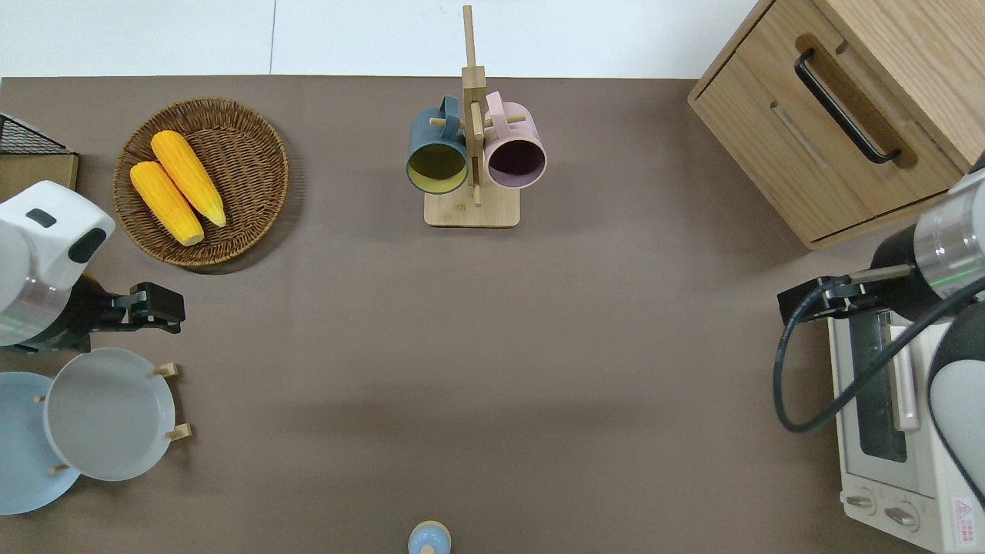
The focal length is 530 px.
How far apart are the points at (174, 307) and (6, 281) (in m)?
0.178
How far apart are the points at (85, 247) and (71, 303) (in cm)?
5.2
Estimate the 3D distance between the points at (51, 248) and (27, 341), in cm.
8.5
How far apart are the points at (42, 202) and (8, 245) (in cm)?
6.2
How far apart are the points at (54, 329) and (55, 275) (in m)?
0.057
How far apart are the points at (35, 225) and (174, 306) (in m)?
0.155
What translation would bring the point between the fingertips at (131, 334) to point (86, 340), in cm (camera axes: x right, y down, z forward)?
-4.1, 0.5, -1.0
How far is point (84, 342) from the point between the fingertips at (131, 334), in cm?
4.3
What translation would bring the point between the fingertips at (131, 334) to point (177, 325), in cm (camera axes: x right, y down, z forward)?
5.4, -1.1, -0.9
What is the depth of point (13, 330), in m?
0.385
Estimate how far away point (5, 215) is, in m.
0.398
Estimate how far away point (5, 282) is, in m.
0.359
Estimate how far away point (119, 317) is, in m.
0.496
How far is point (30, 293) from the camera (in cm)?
37.9
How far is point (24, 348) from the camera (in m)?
0.499
